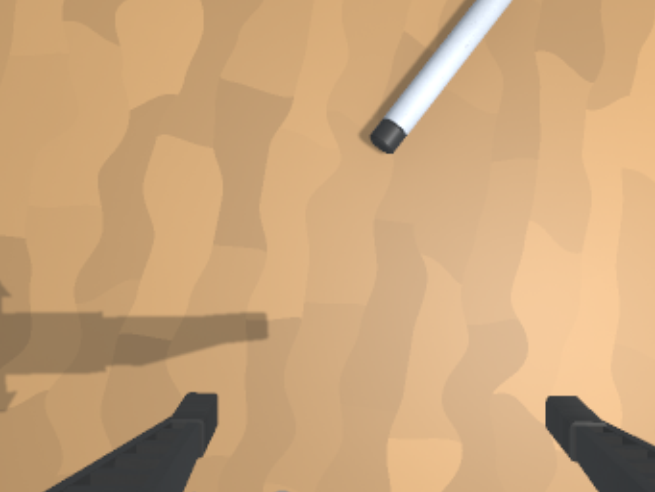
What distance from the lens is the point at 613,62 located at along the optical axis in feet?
0.993

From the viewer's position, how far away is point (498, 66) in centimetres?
29.7

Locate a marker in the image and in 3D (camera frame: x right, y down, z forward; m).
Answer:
[444, 62], at (0.046, -0.072, 0.283)

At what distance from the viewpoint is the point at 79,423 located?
277mm

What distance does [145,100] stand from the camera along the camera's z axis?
28.2 cm

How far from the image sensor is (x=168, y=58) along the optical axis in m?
0.283

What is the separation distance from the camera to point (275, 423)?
28.5 centimetres
